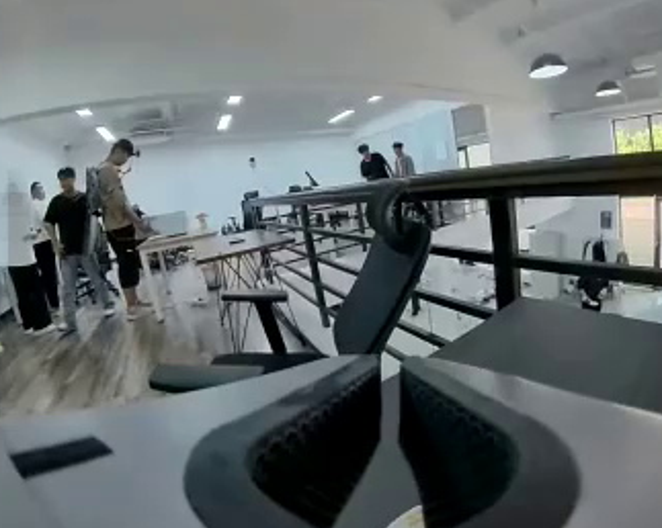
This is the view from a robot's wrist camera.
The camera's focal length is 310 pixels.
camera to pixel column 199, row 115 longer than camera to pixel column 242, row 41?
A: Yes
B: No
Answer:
A
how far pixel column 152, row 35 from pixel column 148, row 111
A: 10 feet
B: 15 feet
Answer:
B
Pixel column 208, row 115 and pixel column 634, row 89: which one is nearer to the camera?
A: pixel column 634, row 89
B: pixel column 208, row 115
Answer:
A
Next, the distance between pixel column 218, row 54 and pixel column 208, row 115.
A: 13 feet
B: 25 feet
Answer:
A
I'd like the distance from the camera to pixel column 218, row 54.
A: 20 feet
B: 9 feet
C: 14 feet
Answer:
B
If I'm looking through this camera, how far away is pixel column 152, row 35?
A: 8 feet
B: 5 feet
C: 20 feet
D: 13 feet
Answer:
A
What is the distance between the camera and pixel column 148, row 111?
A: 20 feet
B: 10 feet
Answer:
A
